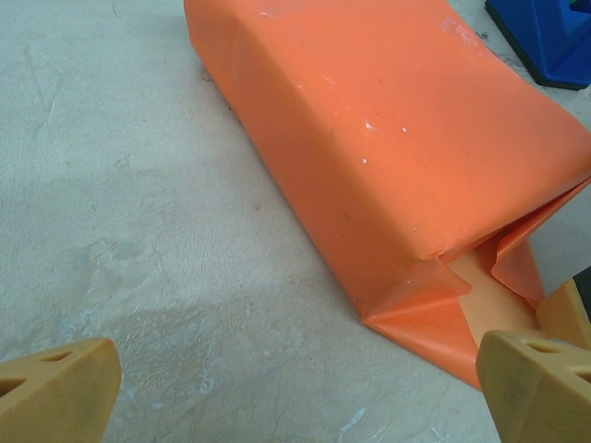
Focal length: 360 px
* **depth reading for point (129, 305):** 16.7 centimetres.
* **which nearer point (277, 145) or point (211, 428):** Point (211, 428).
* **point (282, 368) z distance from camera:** 16.8 centimetres.
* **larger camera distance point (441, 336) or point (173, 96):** Point (173, 96).
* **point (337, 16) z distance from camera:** 20.3 centimetres.
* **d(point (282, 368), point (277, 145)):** 11.5 centimetres.
